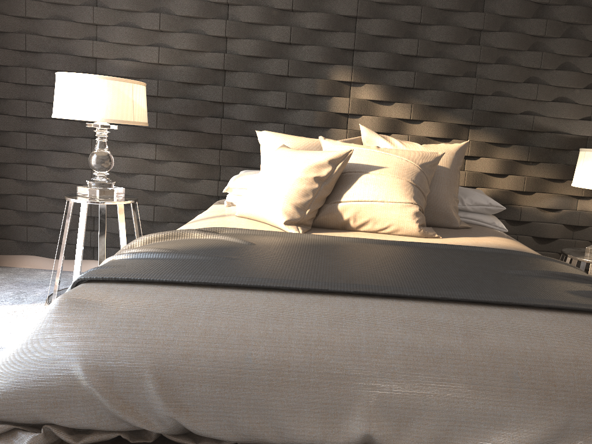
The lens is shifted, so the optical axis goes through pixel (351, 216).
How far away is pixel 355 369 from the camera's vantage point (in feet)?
4.01

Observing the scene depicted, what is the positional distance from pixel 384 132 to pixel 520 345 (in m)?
2.16

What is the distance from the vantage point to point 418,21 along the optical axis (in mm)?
3178

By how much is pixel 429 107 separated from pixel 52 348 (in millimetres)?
2609

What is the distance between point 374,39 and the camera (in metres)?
3.21

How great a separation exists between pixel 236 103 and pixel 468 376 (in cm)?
249

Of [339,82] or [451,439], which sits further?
[339,82]

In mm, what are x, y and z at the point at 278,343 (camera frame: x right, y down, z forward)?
(-180, 310, 1244)

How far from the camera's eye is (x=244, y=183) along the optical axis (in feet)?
9.33

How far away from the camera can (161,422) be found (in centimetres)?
119

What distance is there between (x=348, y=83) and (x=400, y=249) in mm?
1660

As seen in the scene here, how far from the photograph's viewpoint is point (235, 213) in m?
2.62

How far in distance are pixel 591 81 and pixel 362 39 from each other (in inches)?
59.9

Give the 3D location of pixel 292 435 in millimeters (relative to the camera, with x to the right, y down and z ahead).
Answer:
(-140, 517, 1203)

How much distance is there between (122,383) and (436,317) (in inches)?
31.1

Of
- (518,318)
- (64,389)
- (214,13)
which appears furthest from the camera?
(214,13)

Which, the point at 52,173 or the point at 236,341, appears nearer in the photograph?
the point at 236,341

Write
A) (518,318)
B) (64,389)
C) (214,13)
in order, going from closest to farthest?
(64,389)
(518,318)
(214,13)

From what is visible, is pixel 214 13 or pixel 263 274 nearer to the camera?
pixel 263 274

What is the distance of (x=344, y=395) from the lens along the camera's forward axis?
120cm

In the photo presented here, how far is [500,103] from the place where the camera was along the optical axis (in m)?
3.27

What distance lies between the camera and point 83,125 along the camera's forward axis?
3.22 meters

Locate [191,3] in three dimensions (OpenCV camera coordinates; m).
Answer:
(-0.98, -1.30, 3.10)
